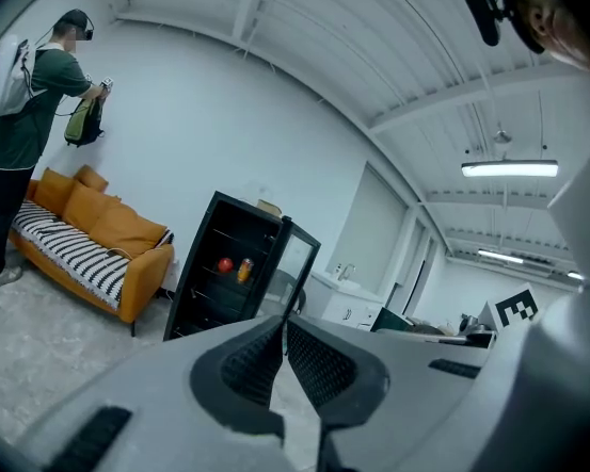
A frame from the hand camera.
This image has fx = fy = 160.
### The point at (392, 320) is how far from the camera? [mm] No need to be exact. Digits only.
1958

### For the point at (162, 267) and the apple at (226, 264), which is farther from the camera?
point at (162, 267)

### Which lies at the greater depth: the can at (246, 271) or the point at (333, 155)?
point at (333, 155)

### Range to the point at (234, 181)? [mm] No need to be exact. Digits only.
1330

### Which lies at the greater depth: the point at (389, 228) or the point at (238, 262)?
point at (389, 228)

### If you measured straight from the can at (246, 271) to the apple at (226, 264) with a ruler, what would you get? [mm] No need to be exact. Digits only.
113

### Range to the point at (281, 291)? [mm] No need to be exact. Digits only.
875

